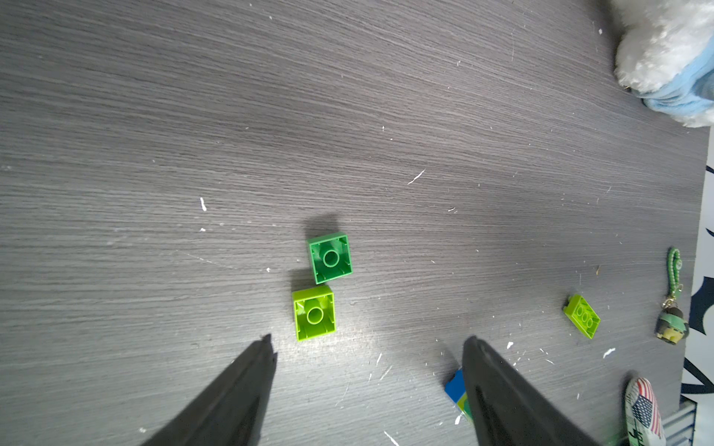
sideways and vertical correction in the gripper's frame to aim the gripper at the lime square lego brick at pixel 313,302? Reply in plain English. Move 41 millimeters to the left and 65 millimeters down.
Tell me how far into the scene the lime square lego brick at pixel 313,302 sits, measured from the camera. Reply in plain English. 205 millimeters or so.
